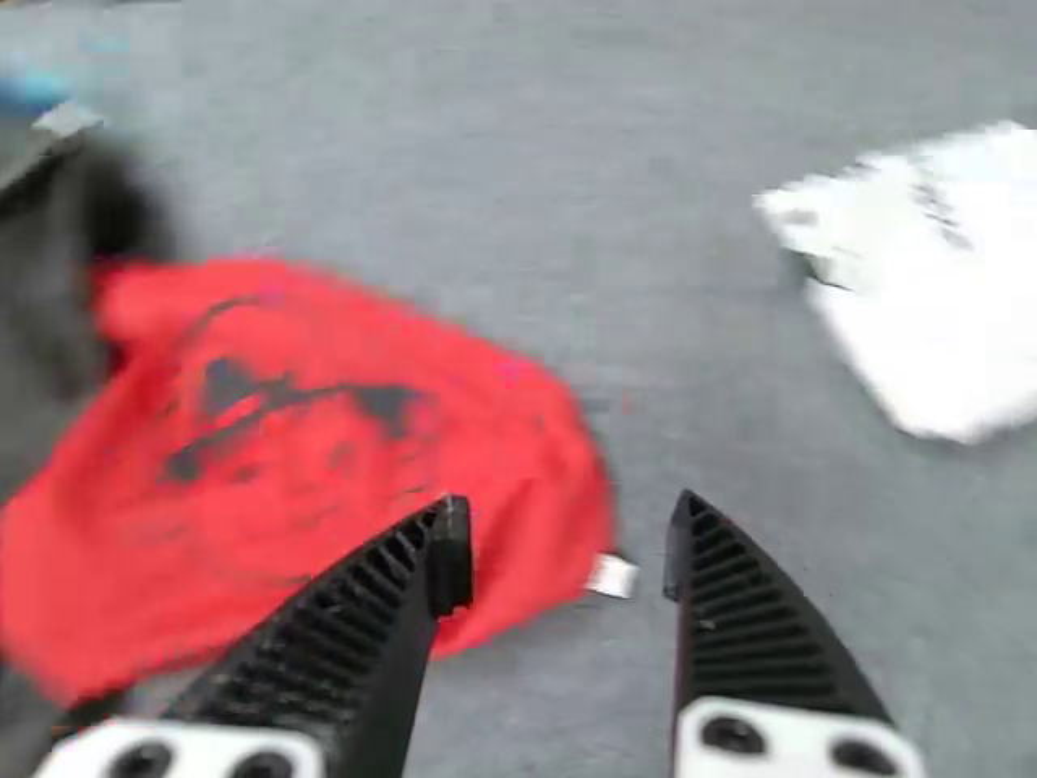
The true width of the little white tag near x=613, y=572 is 0.02 m.
